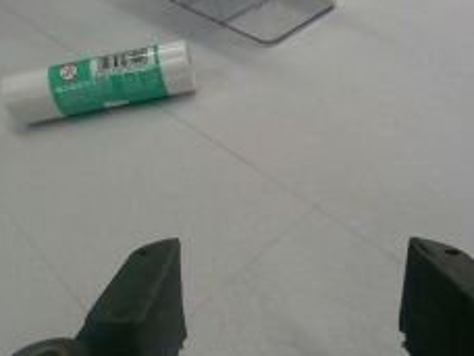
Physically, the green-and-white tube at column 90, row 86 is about 9.7cm in length.
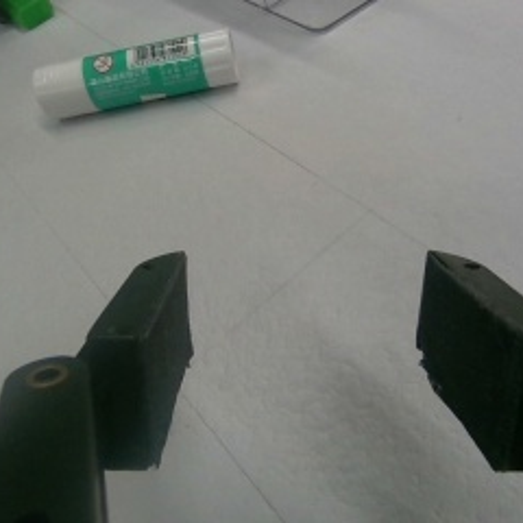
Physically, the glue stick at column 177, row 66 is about 9.6cm in length.
